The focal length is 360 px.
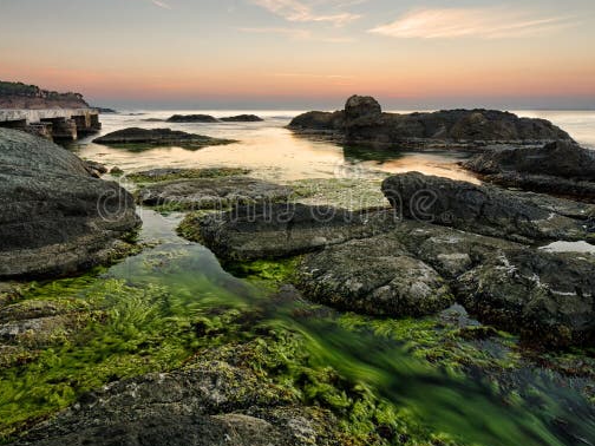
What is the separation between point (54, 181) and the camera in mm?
10503

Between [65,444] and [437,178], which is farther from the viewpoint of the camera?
[437,178]

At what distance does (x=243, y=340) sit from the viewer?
6012mm

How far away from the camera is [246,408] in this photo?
4226 mm

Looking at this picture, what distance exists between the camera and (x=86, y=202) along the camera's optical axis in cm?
1035

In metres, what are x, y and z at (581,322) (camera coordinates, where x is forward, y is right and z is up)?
(6.60, 4.79, -1.64)

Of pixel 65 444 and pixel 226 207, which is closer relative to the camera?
pixel 65 444

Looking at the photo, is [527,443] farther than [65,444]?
Yes

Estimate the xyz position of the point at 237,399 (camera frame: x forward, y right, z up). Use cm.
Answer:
(433, -71, -202)

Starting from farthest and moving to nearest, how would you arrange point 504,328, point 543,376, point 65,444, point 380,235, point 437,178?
1. point 437,178
2. point 380,235
3. point 504,328
4. point 543,376
5. point 65,444

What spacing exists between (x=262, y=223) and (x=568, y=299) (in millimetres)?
7027

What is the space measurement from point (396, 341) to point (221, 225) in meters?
6.00

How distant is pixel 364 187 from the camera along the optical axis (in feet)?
64.8

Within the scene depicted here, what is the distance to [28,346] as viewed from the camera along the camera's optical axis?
17.2 feet

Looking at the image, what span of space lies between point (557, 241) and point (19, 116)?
4155cm

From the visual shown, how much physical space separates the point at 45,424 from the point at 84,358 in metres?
1.86

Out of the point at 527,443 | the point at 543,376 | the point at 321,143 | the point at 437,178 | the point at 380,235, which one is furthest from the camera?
the point at 321,143

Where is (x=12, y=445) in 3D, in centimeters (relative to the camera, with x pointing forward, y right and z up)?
(312, -247, -190)

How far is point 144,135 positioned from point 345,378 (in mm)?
48727

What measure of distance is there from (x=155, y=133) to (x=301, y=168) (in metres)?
30.3

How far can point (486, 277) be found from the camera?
7.64 meters

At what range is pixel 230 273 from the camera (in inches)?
349

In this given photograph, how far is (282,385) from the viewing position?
16.3 ft
